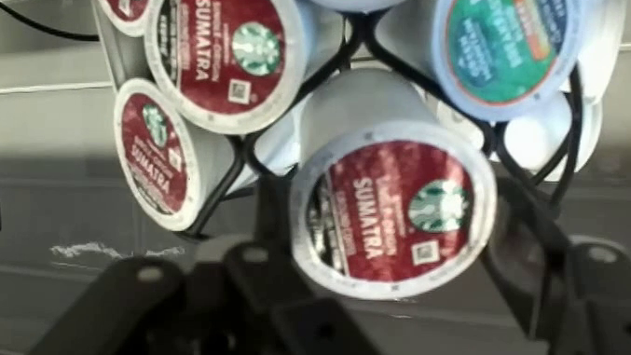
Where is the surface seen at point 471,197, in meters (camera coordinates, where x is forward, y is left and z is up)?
(0.159, -0.035, -0.004)

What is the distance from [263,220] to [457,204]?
0.153 feet

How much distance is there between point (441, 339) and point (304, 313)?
51.2cm

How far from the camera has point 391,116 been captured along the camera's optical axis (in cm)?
15.1

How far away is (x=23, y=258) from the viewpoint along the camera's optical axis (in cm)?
78.3

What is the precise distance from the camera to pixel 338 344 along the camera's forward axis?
0.095 metres

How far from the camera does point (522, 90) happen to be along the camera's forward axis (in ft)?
0.575

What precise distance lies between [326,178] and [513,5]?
62mm

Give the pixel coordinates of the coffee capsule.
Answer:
(395,217)

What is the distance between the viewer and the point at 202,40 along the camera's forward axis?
0.165m

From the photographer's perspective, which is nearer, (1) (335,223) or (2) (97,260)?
(1) (335,223)

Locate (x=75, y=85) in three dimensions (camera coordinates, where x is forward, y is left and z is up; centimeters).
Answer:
(70.8, 25.7, 9.8)

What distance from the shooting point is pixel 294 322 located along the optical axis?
9.8cm

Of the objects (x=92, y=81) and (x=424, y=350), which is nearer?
(x=424, y=350)

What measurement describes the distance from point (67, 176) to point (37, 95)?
0.097 m

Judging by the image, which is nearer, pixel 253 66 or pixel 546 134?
pixel 253 66

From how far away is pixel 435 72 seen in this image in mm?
166

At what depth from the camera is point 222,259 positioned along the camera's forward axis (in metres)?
0.125
